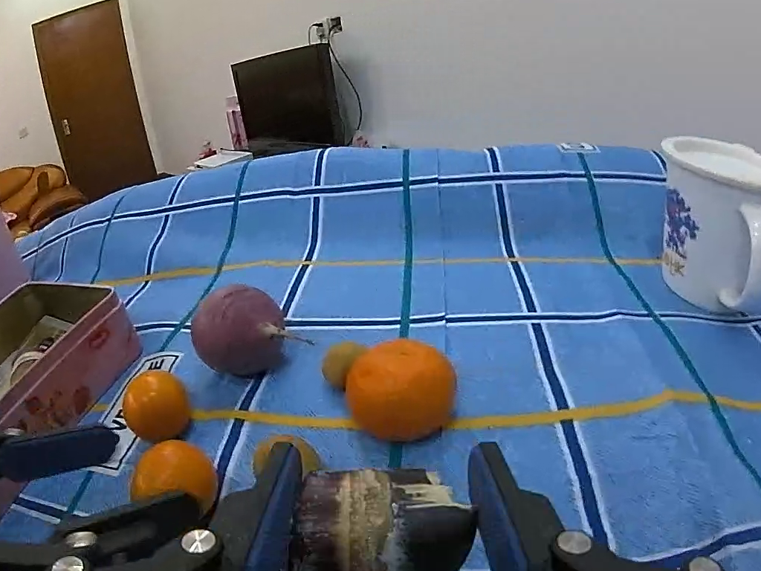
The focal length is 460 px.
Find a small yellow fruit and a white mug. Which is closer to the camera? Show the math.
Small yellow fruit: pixel (337, 359), depth ≈ 22.3 cm
White mug: pixel (725, 195), depth ≈ 19.7 cm
Compare the depths: 19.7 < 22.3
Answer: white mug
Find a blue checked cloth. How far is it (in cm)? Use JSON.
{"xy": [742, 460], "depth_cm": 14.5}
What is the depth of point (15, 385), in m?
0.187
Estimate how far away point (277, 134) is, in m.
1.980
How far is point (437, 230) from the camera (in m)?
0.352
